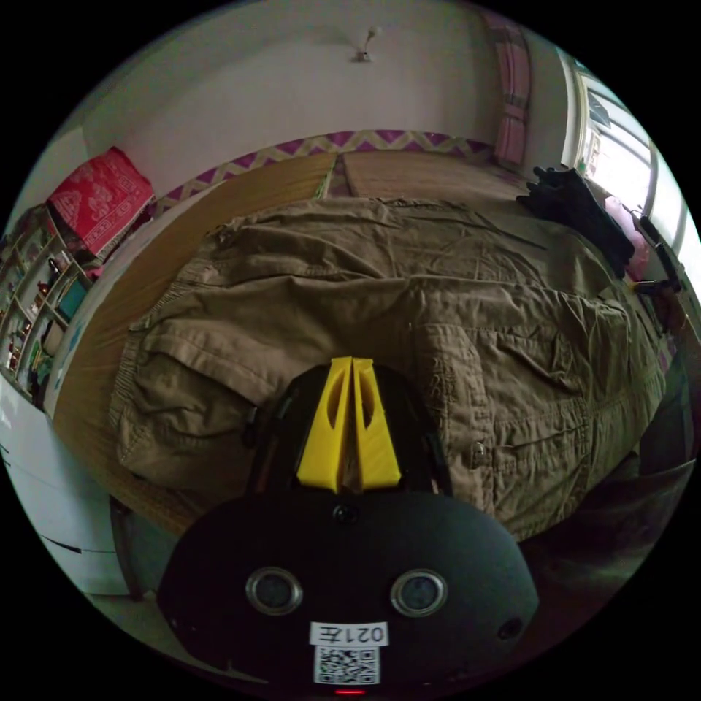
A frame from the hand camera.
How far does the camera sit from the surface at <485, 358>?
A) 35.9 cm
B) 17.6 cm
B)
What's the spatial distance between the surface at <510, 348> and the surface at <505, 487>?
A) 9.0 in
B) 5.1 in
B)
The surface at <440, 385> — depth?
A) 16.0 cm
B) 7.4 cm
A)
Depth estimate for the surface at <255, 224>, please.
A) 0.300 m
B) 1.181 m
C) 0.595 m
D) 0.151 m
A)
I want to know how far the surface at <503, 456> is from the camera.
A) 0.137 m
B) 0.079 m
A)
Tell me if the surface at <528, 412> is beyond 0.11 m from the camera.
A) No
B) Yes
B)
